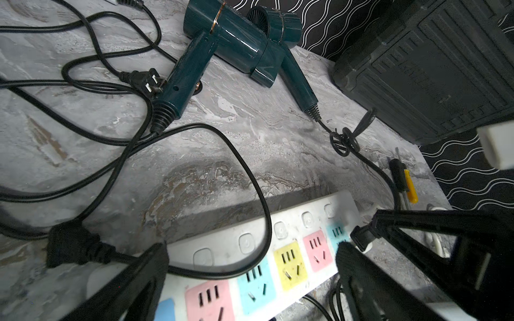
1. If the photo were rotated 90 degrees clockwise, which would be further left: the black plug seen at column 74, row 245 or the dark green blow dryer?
the black plug
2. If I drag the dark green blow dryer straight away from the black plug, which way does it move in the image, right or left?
right
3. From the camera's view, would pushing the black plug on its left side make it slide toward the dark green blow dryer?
yes
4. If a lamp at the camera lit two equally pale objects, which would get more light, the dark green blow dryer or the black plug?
the black plug
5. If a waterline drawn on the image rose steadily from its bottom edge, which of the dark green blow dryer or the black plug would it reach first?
the black plug
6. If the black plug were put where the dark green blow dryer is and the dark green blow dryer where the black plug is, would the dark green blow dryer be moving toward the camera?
yes
